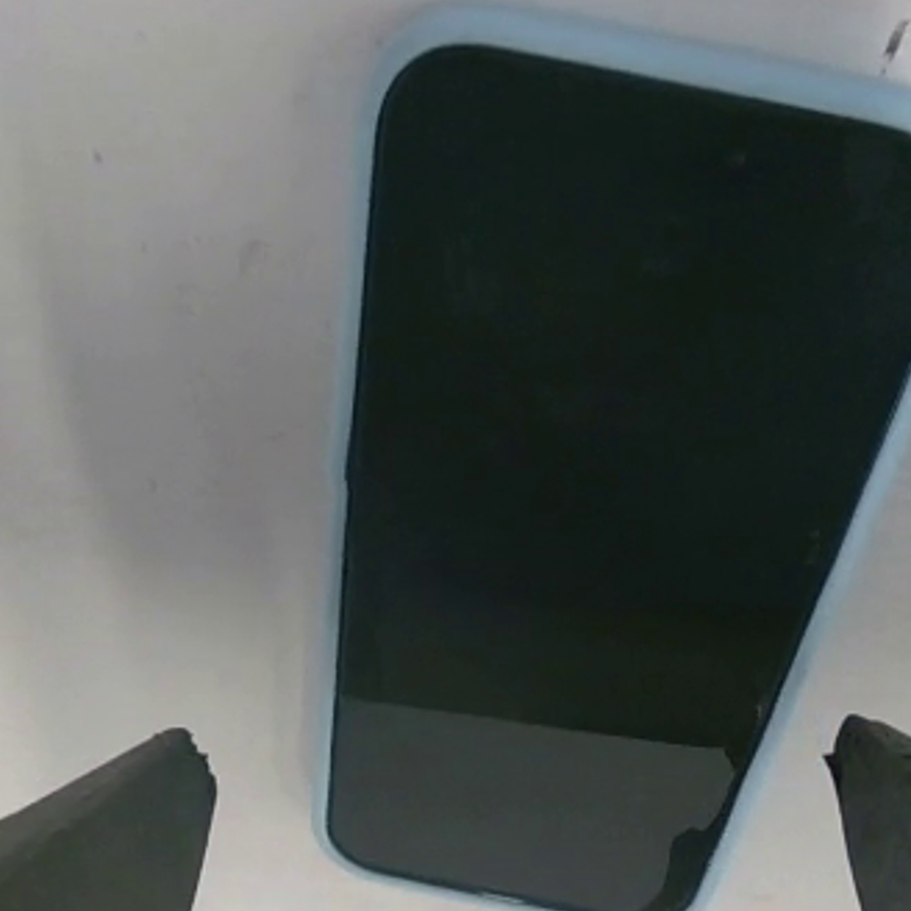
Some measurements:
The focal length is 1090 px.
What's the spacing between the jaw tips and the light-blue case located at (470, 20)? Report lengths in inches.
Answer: 3.5 inches
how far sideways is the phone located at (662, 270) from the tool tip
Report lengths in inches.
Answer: Right 0.7 inches
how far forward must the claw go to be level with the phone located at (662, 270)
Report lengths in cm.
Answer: 3.4 centimetres
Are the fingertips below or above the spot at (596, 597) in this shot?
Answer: Below
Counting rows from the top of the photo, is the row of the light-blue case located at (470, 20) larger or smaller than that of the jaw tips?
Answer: Smaller
